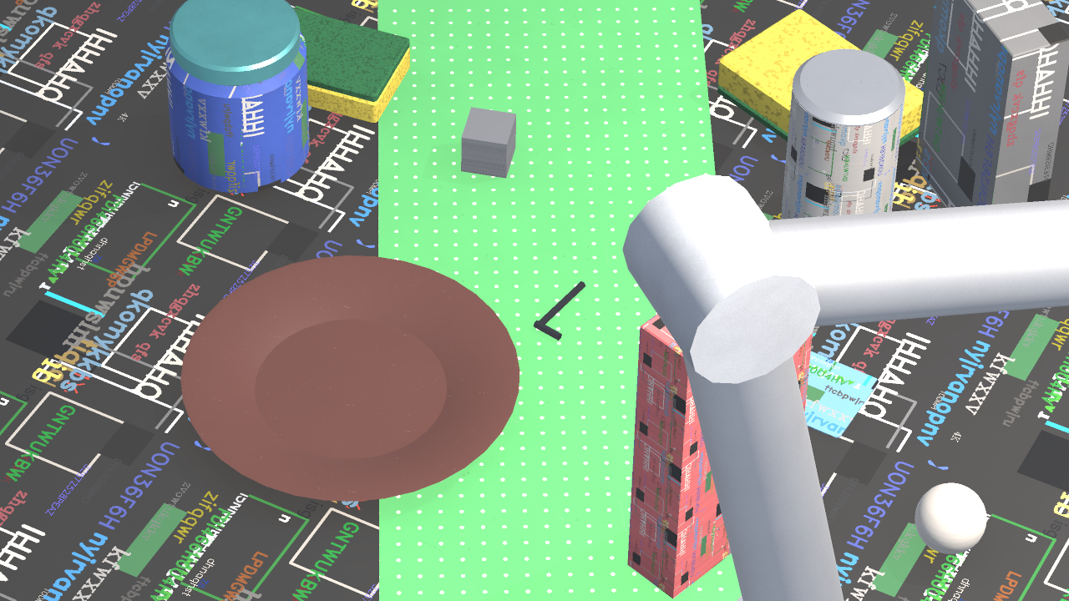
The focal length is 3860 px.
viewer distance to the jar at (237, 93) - 2.29 metres
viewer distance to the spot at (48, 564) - 2.15 metres
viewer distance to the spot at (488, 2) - 2.48 metres
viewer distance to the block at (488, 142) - 2.35 metres
